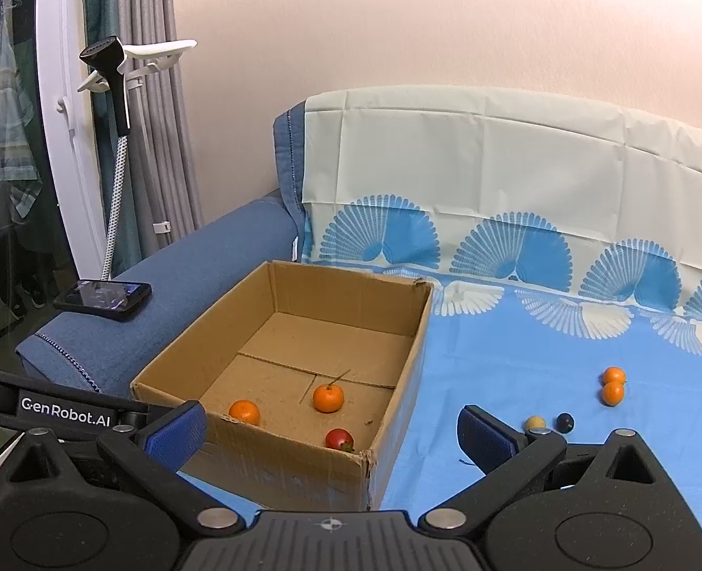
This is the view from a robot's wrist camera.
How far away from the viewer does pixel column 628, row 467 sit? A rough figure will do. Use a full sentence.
Pixel column 628, row 467 is at a depth of 7cm.
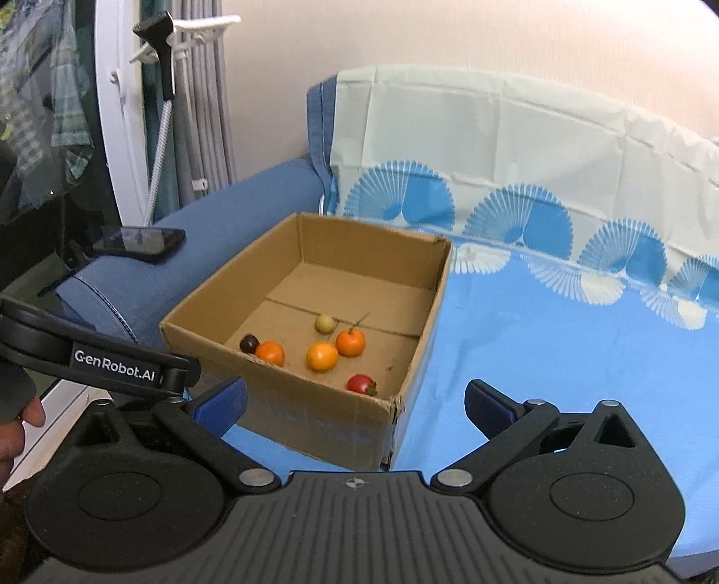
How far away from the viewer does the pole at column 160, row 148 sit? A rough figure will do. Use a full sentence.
The pole at column 160, row 148 is at a depth of 71cm.
